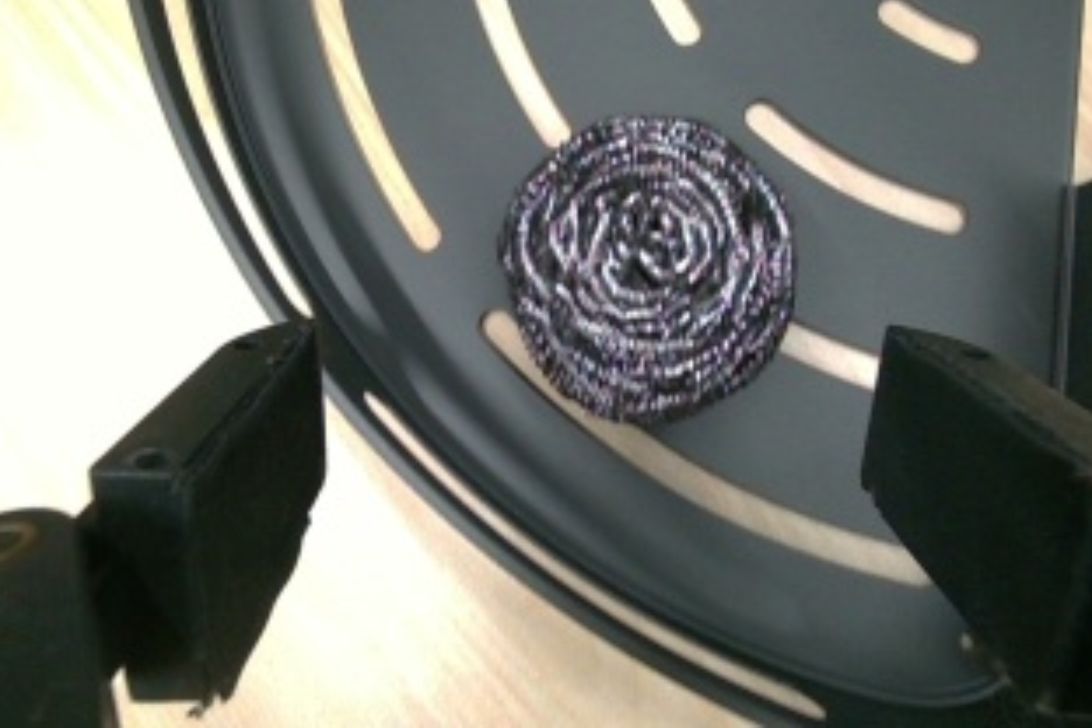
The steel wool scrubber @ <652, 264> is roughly 56mm across.
